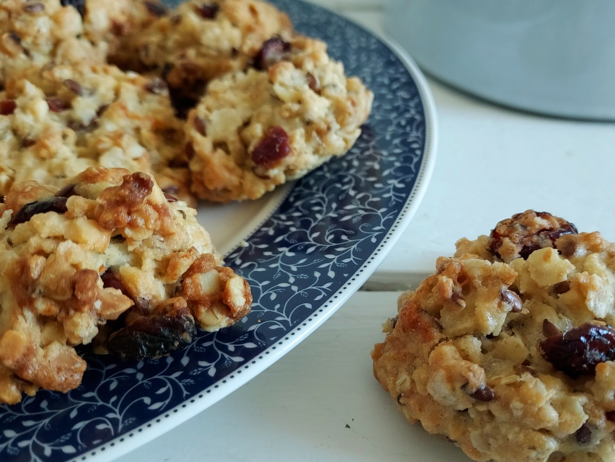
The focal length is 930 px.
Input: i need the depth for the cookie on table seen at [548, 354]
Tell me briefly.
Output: About 6.1 inches from the camera.
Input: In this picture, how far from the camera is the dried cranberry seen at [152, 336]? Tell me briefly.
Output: Maybe 6.1 inches.
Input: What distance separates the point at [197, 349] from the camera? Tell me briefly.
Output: Depth: 6.3 inches.
